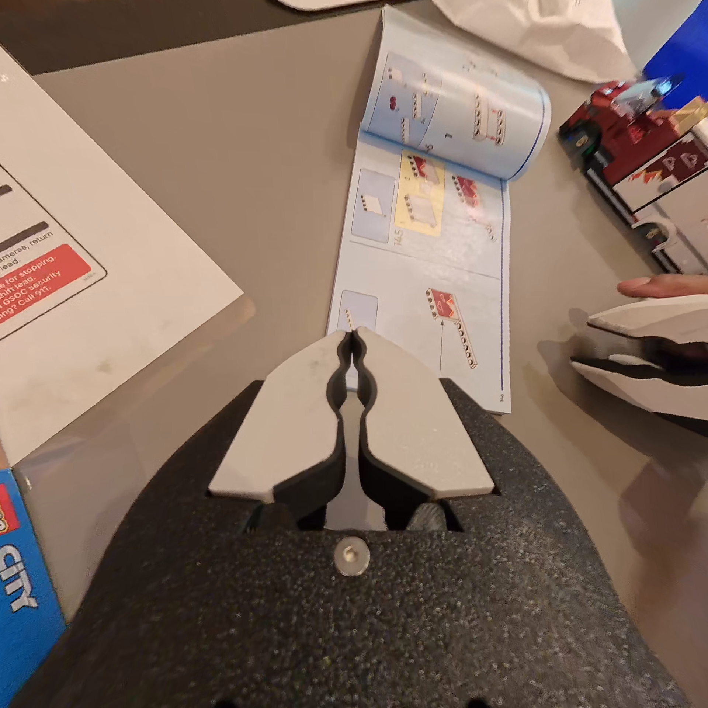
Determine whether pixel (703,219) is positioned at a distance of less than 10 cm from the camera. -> No.
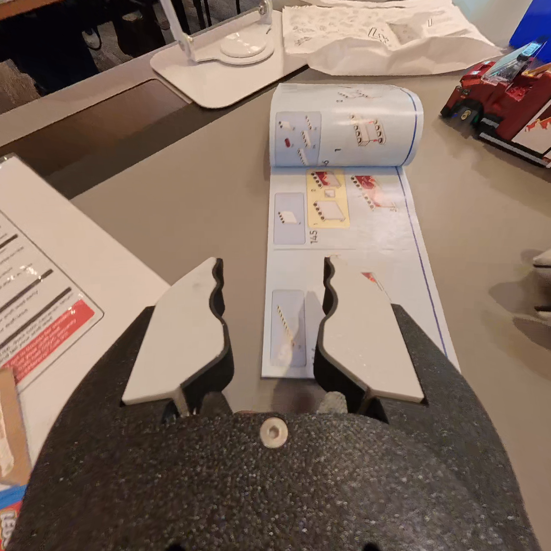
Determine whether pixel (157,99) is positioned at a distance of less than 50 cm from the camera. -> Yes.
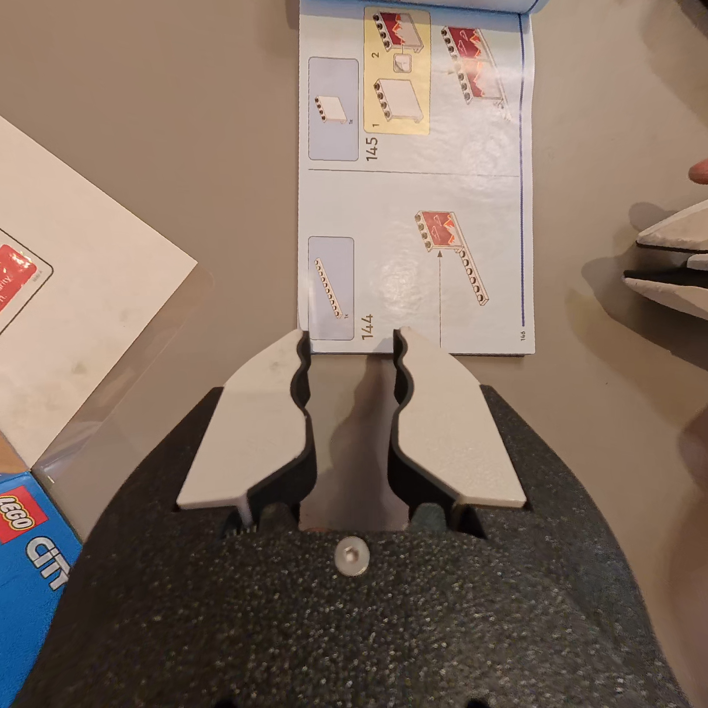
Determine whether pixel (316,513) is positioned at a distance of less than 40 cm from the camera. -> Yes.
